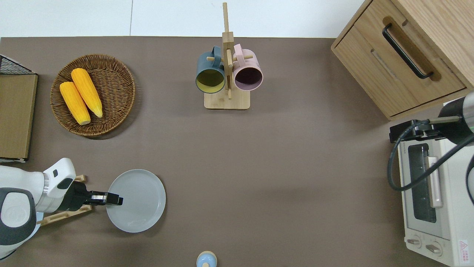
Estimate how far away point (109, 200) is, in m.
0.676
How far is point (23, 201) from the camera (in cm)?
49.7
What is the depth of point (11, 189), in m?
0.496
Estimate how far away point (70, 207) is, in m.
0.619
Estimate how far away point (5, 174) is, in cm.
51.1
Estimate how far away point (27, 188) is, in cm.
53.3
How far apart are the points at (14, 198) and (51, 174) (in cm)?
10.2
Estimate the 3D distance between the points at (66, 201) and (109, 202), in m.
0.097
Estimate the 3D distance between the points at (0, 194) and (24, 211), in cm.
4.9
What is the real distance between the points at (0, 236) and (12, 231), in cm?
1.5
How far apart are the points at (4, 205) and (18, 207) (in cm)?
2.2
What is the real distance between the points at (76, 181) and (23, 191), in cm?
13.8
